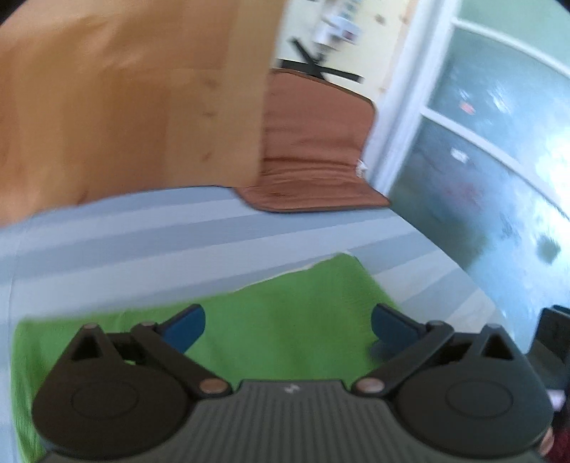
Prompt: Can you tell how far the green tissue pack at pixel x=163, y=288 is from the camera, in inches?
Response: I don't see a green tissue pack.

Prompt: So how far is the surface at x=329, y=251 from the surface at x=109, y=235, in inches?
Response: 13.0 inches

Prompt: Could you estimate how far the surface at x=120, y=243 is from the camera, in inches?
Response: 12.2 inches

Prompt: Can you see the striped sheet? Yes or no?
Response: Yes

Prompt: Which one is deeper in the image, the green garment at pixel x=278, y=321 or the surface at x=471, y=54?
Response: The surface at x=471, y=54

